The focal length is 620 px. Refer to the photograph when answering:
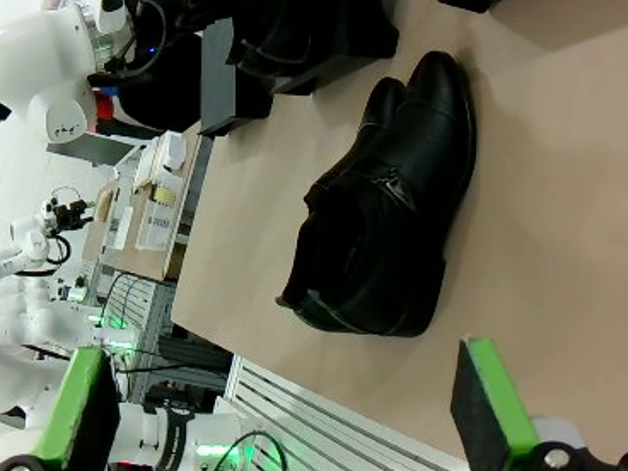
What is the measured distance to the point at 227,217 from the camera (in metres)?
1.116

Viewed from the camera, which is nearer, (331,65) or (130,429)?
(331,65)

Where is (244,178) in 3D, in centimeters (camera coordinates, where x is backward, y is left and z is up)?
(-108.3, 12.2, 10.1)

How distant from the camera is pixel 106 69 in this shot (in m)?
0.663

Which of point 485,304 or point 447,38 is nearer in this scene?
point 485,304

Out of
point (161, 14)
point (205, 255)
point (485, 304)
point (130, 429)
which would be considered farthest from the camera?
point (205, 255)

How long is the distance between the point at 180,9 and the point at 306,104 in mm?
294

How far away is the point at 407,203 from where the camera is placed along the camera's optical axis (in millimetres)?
507

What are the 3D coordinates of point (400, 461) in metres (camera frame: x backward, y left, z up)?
(-0.732, -0.110, -0.282)

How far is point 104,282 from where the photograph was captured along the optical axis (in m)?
3.059

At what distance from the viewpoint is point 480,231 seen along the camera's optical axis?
0.504 m

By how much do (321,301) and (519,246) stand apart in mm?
170

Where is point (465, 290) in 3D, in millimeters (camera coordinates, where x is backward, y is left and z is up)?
(-502, -126, -47)

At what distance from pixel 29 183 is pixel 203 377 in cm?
319.7

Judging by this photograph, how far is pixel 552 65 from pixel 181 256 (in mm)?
1833

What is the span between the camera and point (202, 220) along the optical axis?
1261 millimetres

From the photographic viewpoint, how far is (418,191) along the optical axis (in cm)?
51.1

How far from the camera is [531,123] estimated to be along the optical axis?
0.475 meters

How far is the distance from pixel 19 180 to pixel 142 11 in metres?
4.498

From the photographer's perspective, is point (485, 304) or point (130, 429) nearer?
point (485, 304)

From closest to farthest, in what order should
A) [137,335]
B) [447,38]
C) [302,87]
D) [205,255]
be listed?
[447,38] < [302,87] < [205,255] < [137,335]

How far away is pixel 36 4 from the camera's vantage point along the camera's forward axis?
15.568 ft

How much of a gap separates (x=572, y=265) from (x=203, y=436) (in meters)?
0.847
